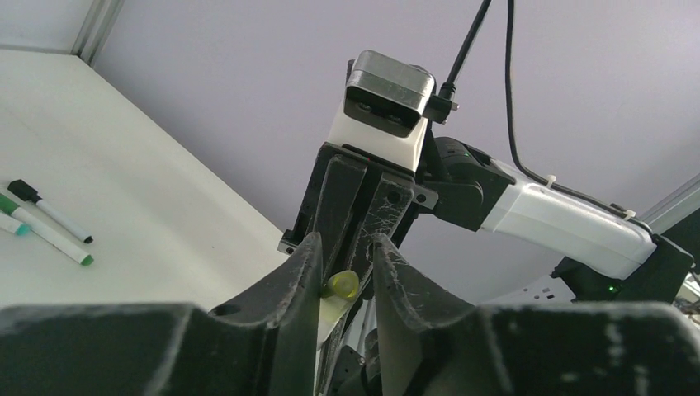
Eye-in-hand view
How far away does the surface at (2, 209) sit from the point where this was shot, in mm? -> 374 millimeters
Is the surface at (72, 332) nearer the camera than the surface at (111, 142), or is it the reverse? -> the surface at (72, 332)
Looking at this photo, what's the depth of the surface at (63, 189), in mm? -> 445 millimeters
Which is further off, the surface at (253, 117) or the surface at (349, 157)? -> the surface at (253, 117)
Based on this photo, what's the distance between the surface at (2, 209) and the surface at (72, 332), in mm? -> 485 millimeters
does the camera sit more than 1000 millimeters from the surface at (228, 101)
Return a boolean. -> false
